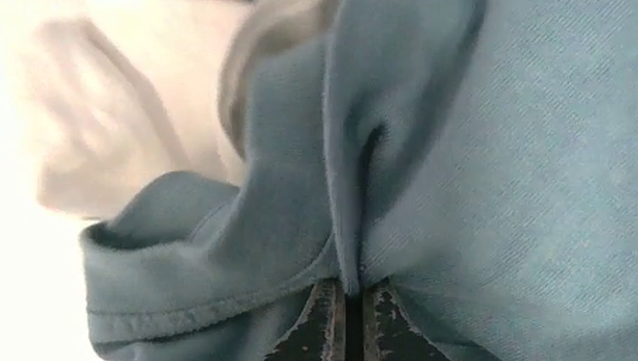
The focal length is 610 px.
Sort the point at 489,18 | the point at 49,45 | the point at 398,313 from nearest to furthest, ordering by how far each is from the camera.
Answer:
the point at 398,313 → the point at 489,18 → the point at 49,45

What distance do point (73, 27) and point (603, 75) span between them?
16.3 centimetres

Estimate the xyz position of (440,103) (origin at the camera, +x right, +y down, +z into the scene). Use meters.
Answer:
(0.029, -0.018, 0.141)

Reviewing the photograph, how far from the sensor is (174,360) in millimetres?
142

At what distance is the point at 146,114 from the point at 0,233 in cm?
18.9

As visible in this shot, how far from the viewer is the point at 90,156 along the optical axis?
0.205 m

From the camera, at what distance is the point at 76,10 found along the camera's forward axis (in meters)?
0.210

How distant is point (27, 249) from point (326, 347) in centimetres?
29.1

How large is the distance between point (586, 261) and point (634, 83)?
4.1 cm

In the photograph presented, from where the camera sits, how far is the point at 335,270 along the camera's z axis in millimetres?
138

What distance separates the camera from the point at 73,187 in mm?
206

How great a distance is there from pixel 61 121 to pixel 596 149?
0.162 m

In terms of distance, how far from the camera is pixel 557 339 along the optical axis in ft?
0.438

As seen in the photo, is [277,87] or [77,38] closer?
[277,87]

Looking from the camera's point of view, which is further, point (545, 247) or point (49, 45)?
point (49, 45)

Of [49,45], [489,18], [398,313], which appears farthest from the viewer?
[49,45]

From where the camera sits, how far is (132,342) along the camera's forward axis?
14.7cm

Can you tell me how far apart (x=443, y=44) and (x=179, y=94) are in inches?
3.85

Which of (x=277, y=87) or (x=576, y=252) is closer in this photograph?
(x=576, y=252)

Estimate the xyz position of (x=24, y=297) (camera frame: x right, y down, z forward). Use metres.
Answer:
(-0.161, 0.065, 0.338)

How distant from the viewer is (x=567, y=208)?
128 millimetres

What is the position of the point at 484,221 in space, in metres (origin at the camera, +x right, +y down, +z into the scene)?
(0.036, 0.009, 0.130)

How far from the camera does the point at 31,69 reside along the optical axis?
20.2 centimetres
